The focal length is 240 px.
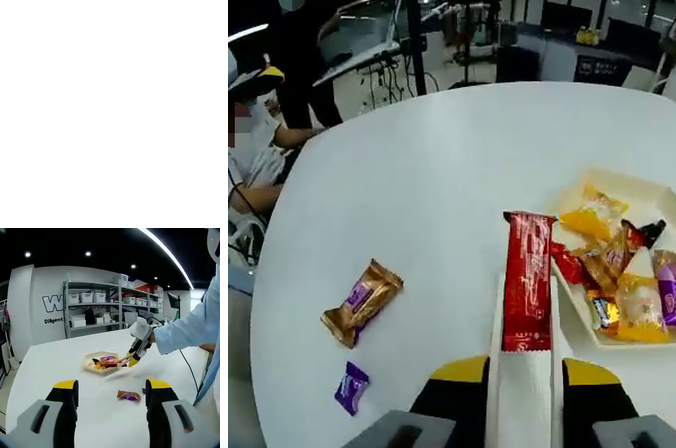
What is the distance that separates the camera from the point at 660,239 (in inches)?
7.38

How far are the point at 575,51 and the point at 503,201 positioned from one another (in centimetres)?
200.3

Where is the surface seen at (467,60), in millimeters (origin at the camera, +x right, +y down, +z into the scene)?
(23, -2063, 2511)

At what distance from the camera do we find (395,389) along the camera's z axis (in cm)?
15.7

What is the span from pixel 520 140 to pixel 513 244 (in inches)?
10.09

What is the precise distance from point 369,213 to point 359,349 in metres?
0.158

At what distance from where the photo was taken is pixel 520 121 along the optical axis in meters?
0.380

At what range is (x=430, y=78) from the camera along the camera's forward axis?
311.6 centimetres

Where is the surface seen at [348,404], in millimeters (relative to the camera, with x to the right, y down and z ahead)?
(-103, 144, 148)

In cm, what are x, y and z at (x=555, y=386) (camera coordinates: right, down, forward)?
(3.4, 5.9, 6.6)

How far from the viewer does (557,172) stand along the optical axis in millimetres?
280

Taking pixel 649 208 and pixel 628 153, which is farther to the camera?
pixel 628 153

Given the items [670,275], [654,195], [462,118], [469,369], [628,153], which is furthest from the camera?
[462,118]

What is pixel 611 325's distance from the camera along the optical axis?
0.140 m

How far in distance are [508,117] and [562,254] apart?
0.303 metres

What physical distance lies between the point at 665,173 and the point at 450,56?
4.400 metres

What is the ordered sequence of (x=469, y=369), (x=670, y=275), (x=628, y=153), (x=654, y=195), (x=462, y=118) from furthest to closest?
(x=462, y=118) > (x=628, y=153) > (x=654, y=195) > (x=670, y=275) > (x=469, y=369)

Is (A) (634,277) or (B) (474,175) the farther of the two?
(B) (474,175)

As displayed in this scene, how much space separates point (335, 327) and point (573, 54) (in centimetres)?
221.4

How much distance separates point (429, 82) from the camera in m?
2.982

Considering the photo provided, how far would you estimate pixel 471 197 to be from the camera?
0.272 m

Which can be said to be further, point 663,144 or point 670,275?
point 663,144

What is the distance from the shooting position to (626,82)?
1487 millimetres
